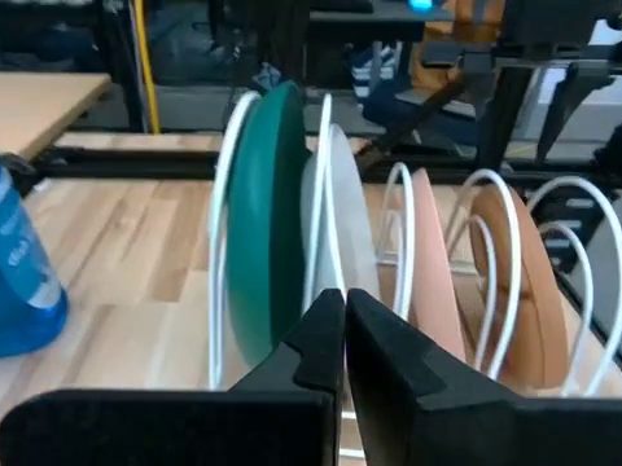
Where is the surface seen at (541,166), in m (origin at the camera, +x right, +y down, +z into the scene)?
(0.378, -0.110, 0.705)

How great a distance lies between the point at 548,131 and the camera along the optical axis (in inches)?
14.87

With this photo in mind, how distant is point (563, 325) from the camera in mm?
310

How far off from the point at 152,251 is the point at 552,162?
646mm

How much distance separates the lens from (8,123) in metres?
0.859

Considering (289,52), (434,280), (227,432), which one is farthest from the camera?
(289,52)

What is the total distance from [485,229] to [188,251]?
0.359m

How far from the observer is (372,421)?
7.7 cm

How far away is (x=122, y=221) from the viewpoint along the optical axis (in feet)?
1.930

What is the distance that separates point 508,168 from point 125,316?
612 millimetres

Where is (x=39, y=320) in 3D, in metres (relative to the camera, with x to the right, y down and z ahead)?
(-0.262, 0.084, 0.389)

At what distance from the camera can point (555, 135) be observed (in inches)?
14.93

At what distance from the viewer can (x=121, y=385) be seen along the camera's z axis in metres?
0.378

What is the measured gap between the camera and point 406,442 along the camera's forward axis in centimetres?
6.1

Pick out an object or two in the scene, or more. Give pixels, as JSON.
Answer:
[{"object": "green plate", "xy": [270, 220]}]

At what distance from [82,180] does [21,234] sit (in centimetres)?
35.4

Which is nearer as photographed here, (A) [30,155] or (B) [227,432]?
(B) [227,432]

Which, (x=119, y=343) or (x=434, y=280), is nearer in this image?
(x=434, y=280)
